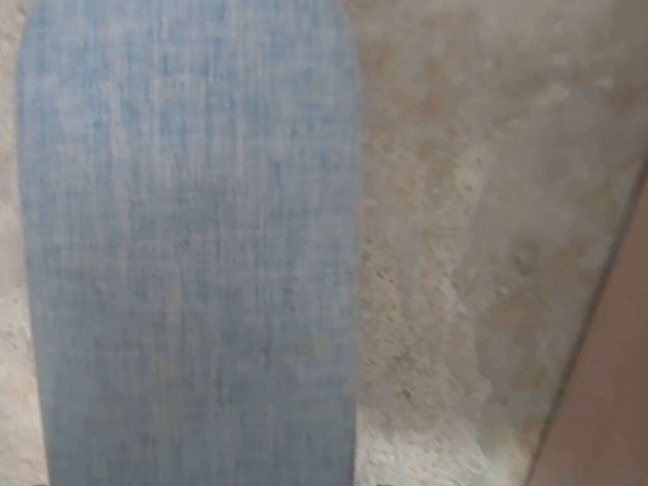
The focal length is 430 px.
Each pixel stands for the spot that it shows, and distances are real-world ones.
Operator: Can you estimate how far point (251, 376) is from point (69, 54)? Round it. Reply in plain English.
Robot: 6 cm
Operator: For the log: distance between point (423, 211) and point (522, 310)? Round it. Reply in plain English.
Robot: Straight line: 3 cm.
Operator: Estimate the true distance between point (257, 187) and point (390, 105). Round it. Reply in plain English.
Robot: Around 5 cm, point to point.
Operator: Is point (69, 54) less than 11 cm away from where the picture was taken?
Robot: yes
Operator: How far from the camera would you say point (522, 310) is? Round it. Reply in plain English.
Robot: About 12 cm from the camera.
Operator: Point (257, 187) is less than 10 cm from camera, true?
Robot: yes
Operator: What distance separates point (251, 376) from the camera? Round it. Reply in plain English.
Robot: I'd say 7 cm.
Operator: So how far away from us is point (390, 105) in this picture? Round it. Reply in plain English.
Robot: About 10 cm.
